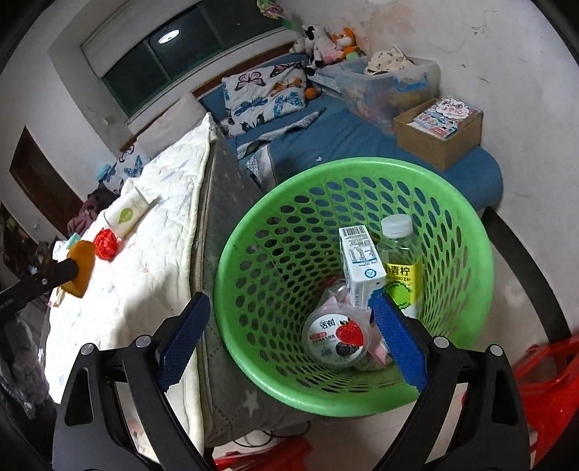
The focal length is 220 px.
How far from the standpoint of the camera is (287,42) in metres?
1.644

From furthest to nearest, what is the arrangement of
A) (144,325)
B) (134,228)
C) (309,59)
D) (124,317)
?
(309,59) → (134,228) → (124,317) → (144,325)

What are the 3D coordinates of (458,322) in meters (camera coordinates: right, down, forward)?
(0.137, 0.073, 0.134)

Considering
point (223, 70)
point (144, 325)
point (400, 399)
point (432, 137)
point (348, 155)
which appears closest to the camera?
point (400, 399)

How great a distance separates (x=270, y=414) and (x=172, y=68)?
2762 mm

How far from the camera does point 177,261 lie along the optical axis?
220 millimetres

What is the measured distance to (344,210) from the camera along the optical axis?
31.0 cm

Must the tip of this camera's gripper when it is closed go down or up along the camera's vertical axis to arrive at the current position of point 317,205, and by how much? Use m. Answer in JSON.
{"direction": "up", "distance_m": 0.074}

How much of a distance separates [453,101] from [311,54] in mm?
1111

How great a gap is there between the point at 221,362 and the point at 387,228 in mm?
231

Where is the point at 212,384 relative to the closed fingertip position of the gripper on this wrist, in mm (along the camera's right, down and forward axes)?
(-62, 80, 6)

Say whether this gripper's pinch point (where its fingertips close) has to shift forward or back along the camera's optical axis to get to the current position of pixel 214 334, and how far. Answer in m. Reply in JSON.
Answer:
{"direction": "forward", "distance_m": 0.043}

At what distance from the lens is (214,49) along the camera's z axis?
64.54 inches

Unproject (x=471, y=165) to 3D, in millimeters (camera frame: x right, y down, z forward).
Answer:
(549, -209, 493)

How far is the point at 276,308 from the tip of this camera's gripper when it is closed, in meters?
0.175

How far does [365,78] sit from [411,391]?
2.638ft

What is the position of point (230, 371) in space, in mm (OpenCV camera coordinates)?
(-52, 118, 158)

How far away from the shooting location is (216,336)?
0.173 meters

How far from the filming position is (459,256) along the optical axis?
0.173 m

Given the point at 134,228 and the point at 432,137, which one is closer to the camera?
the point at 134,228

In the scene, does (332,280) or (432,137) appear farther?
(432,137)

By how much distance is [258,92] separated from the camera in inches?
50.14

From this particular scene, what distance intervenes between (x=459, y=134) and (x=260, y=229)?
2.027ft

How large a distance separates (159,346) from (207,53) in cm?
263.6

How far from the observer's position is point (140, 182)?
539 mm

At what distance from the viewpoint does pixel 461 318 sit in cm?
13.0
